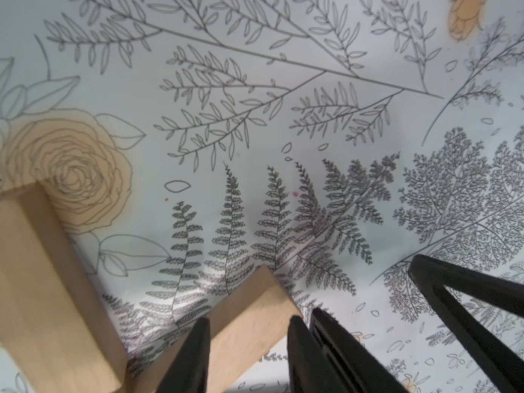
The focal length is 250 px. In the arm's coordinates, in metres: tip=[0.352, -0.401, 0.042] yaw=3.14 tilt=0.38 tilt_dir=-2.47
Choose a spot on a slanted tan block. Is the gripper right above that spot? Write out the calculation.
Slanted tan block: at (1, 243)
Where the gripper would land: (238, 312)
Offset right in the image ≈ -0.071 m
Offset up in the image ≈ 0.040 m
Image right, in the arm's axes = (cos(yaw), sin(yaw)) = (cos(3.14), sin(3.14)) = (-1.000, 0.002)
Image up, in the arm's axes = (-sin(yaw), cos(yaw)) = (-0.002, -1.000)
Move = offset right × image right + offset up × image up = -0.071 × (-1.000, 0.002) + 0.040 × (-0.002, -1.000) = (0.071, -0.040) m
New position = tip + move = (0.352, -0.401) + (0.071, -0.040) = (0.423, -0.441) m
Length of the move = √(0.071² + (-0.040)²) = 0.081 m
Lined up (within 0.02 m)? 0.081 ≥ 0.02, so no
